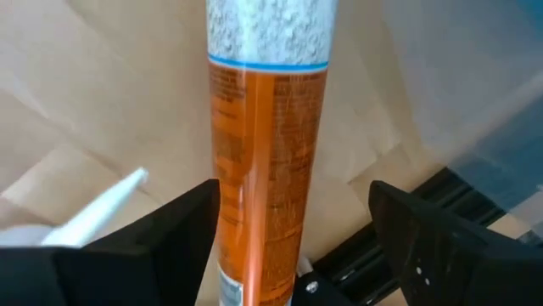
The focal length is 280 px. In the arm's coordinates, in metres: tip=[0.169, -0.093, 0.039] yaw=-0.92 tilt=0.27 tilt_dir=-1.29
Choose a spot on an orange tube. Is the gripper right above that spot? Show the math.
Orange tube: at (264, 161)
Spot straight below the gripper: (290, 187)
Gap right in the image ≈ -0.012 m
Gap up in the image ≈ 0.014 m
Image right, in the arm's axes = (cos(yaw), sin(yaw)) = (cos(-0.92), sin(-0.92)) = (0.606, -0.796)
Image up, in the arm's axes = (-sin(yaw), cos(yaw)) = (0.796, 0.606)
Move = gap right · image right + gap up · image up = -0.012 · (0.606, -0.796) + 0.014 · (0.796, 0.606) = (0.004, 0.018) m
New position = tip + move = (0.169, -0.093) + (0.004, 0.018) = (0.173, -0.075) m
Distance to move = √(0.004² + 0.018²) = 0.018 m
Lined up (within 0.02 m)? 0.018 < 0.02, so yes
